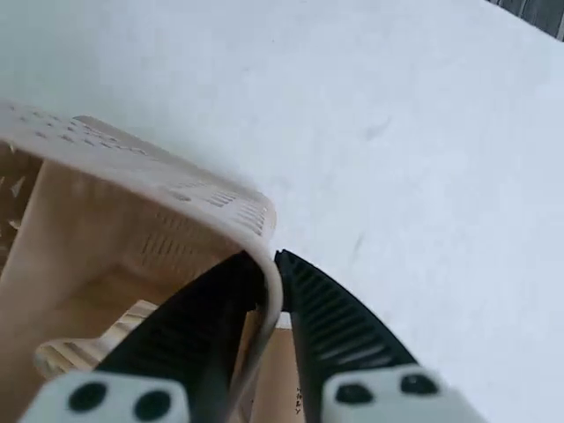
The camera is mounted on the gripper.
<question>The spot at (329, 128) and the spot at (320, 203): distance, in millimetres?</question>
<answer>58</answer>
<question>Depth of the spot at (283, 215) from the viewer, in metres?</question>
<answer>0.282</answer>
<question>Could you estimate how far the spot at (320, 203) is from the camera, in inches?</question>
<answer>11.3</answer>
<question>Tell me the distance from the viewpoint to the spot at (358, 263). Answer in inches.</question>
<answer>11.3</answer>
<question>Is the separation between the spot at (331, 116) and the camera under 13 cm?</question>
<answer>no</answer>
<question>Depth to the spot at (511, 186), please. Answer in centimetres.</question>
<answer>31.7</answer>
